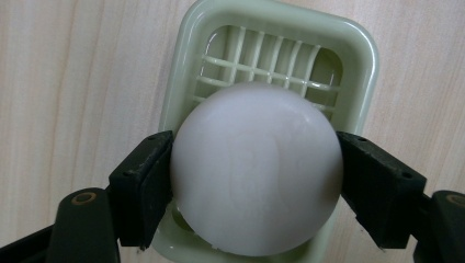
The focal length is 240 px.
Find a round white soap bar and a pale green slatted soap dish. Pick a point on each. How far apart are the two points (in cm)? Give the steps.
Round white soap bar: pixel (257, 157), depth ≈ 7.3 cm
Pale green slatted soap dish: pixel (267, 41), depth ≈ 11.2 cm
Difference across the image ≈ 5.1 cm
Depth difference = 11.2 − 7.3 = 3.9 cm
Distance = √(difference across the image² + depth difference²) = √(5.1² + 3.9²) = 6.4 cm
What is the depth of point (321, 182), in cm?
7.5
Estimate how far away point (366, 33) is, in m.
0.097
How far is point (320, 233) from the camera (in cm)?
10.8
